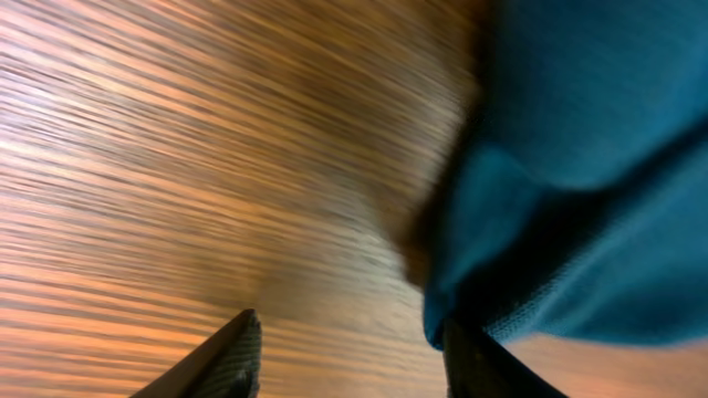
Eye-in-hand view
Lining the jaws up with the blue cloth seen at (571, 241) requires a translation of 6 cm right and 2 cm up.
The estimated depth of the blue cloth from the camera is 9 cm.
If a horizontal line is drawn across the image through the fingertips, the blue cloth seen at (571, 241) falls above it.
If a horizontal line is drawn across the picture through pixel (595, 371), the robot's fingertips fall above it.
